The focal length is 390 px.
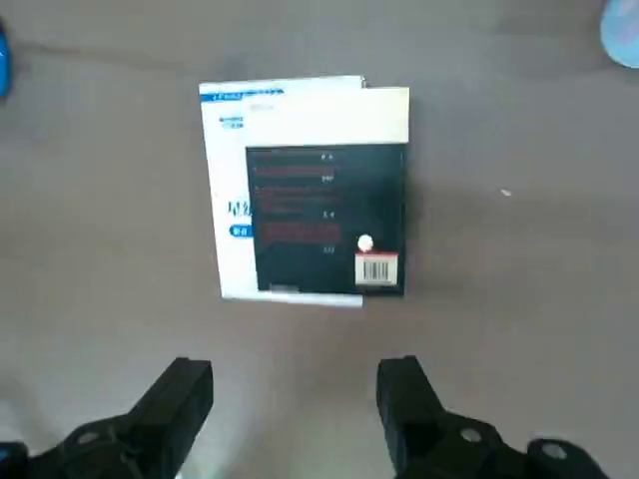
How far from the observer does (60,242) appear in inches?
21.81

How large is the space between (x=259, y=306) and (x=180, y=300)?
0.117 m

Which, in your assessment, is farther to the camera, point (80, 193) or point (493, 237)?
point (80, 193)

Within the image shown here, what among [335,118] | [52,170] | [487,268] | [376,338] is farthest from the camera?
[52,170]

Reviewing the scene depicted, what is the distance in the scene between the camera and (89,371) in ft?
2.006

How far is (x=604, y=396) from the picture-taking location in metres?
0.446

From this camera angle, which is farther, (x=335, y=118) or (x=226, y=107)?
(x=226, y=107)

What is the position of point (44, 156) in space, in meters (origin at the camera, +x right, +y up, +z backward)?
(-0.378, 0.119, -0.520)

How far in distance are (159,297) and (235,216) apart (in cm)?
20.1

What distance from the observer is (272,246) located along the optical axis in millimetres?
420

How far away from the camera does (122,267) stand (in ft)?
1.780

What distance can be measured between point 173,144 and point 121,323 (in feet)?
0.933

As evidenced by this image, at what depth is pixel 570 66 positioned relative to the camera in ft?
1.201

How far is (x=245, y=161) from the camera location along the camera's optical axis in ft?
1.356

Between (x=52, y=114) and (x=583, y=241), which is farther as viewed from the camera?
(x=52, y=114)

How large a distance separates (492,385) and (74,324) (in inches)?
23.86

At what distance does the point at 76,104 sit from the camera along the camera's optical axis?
489 millimetres

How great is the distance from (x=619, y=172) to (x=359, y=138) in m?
0.262

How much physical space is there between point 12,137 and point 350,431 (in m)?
0.617

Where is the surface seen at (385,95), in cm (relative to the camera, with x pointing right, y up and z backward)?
(5.9, 13.8, -35.8)

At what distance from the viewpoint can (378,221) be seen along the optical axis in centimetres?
39.0

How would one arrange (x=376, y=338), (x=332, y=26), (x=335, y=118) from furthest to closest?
(x=376, y=338), (x=332, y=26), (x=335, y=118)

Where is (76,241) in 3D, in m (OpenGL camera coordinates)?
(-0.352, 0.002, -0.547)
